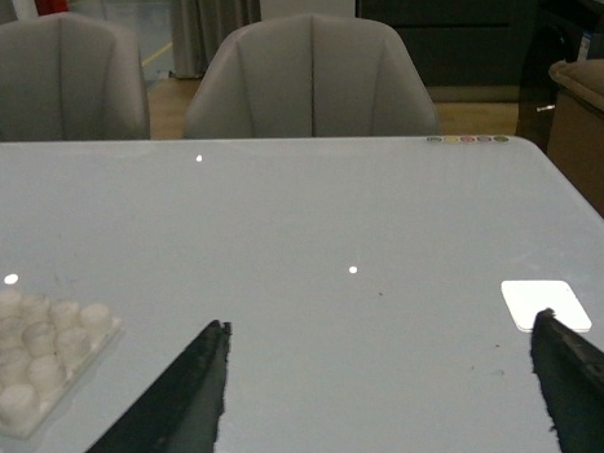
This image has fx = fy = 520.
Depth reading at the surface at x=321, y=126?
Answer:
38.8 inches.
What's the distance between the surface at x=321, y=126 and the surface at x=309, y=245?
Answer:
16.9 inches.
Give me the depth of the surface at x=158, y=386.
Answer:
3.2 inches.
At what distance from the camera does the surface at x=603, y=101 appear?
Answer:
52.3 inches.
camera distance: the surface at x=126, y=451 less than the surface at x=441, y=205?
Answer:
Yes.
Work out how far the surface at x=126, y=451 is from the surface at x=440, y=268.
Answer:
20.9 inches.
